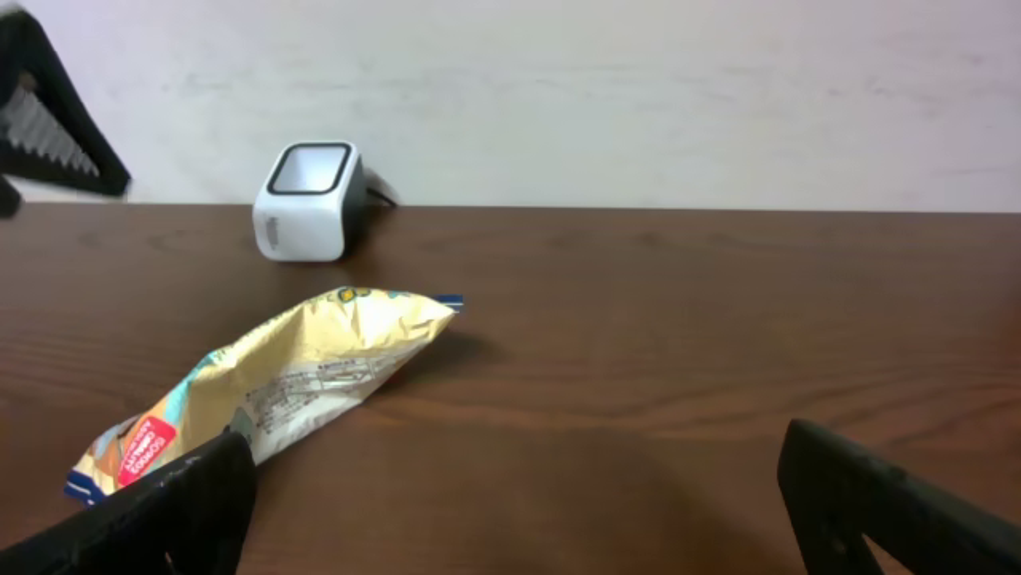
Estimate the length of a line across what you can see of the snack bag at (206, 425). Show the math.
Physical size ≈ 20.9 cm
Endpoints: (84, 499), (421, 296)
Apparent size = √((421 − 84)² + (499 − 296)²) = 393 px
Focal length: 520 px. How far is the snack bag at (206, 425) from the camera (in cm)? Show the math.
Depth = focal length × physical size / apparent size = 520 × 20.9 / 393 = 27.7 cm
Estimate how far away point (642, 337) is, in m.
0.391
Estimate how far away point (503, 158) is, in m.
0.588
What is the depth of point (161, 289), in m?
0.474
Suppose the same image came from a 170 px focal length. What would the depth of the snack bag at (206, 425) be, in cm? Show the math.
Depth = focal length × physical size / apparent size = 170 × 20.9 / 393 = 9.0 cm
